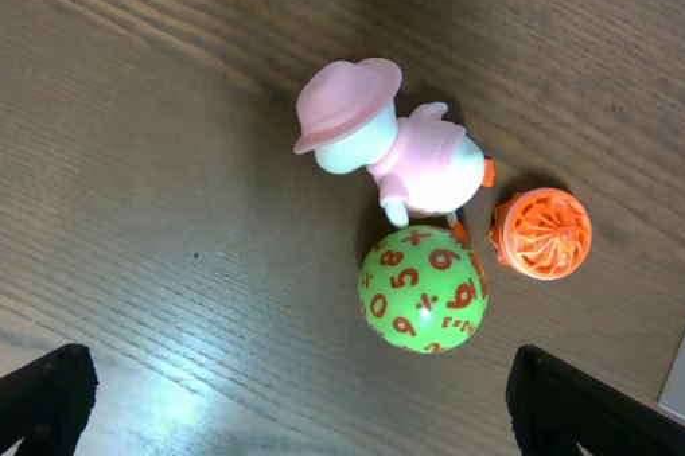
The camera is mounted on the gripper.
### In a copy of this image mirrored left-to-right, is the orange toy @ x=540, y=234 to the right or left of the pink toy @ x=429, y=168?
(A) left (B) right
A

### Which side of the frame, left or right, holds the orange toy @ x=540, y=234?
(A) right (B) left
A

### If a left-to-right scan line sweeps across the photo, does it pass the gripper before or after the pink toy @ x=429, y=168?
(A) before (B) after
A

